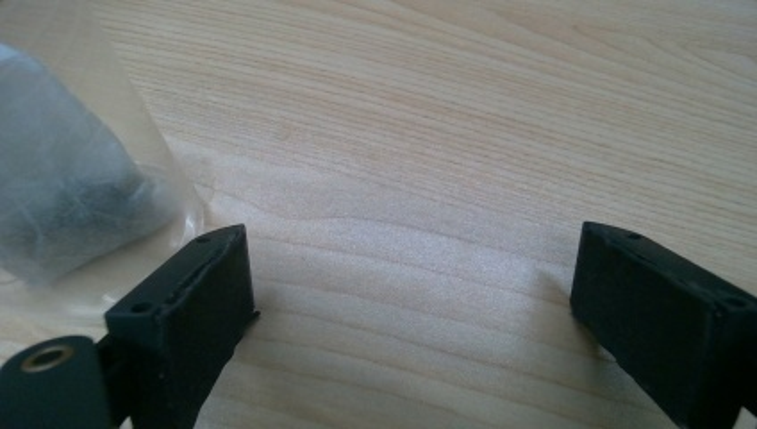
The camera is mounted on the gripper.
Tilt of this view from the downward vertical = 28°
